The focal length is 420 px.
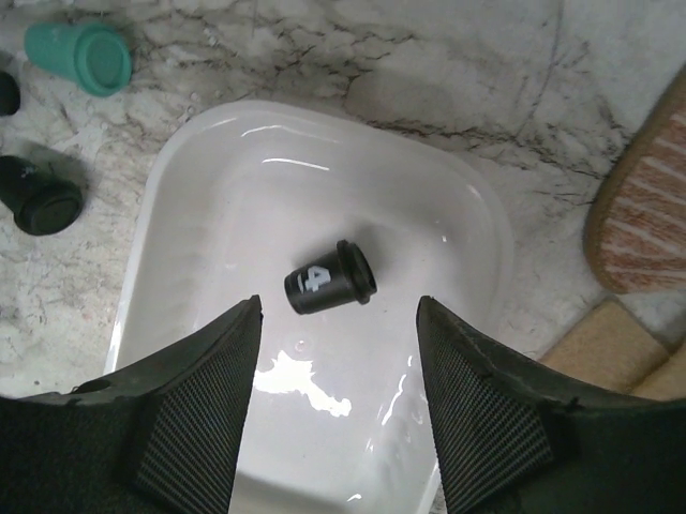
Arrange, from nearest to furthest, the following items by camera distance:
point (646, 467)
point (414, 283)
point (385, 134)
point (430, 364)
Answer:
point (646, 467), point (430, 364), point (385, 134), point (414, 283)

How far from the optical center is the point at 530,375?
81mm

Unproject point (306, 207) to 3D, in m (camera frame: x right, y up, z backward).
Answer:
(-0.023, 0.030, -0.243)

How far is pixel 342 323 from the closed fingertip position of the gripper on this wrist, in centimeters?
10.4

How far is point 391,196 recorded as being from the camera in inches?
9.52

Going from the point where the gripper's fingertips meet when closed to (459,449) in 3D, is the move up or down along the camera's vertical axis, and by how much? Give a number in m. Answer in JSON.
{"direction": "down", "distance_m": 0.026}

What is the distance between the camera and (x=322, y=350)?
0.832 ft

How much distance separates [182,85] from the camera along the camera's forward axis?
238 mm

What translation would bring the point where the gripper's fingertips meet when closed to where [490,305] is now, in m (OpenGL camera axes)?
(0.069, -0.002, -0.034)

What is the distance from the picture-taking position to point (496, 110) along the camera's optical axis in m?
0.234

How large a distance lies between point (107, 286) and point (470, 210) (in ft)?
0.706

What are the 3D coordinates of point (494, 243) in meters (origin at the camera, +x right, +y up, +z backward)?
(0.065, 0.007, -0.183)

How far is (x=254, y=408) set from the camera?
0.259m

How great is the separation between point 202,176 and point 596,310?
23.1cm

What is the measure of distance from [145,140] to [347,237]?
13.1 centimetres

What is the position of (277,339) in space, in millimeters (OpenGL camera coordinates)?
(-41, -48, -253)

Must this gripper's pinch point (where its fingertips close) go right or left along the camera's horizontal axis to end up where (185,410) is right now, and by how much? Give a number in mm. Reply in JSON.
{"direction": "left", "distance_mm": 25}

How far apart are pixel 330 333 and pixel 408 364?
0.167 feet

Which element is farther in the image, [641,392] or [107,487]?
[641,392]

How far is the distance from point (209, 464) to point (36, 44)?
0.235 m

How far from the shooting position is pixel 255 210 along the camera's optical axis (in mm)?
244

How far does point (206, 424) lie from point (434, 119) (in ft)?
0.661

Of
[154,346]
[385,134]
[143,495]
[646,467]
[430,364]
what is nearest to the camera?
[646,467]

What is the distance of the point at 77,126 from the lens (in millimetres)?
243

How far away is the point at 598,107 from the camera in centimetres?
23.1

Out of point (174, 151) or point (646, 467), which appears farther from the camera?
point (174, 151)
